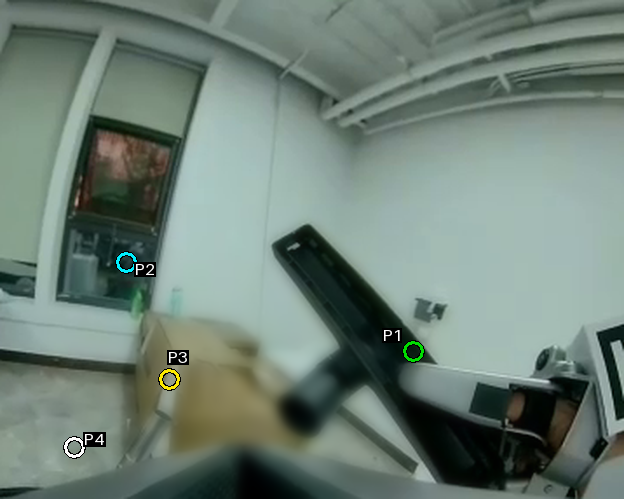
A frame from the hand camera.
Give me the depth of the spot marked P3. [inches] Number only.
27.7
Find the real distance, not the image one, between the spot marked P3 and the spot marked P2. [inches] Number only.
55.8
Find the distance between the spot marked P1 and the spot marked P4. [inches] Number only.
57.0
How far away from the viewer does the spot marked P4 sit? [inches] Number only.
25.1
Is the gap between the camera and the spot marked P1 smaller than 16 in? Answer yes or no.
Yes.
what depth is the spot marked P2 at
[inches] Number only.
66.6
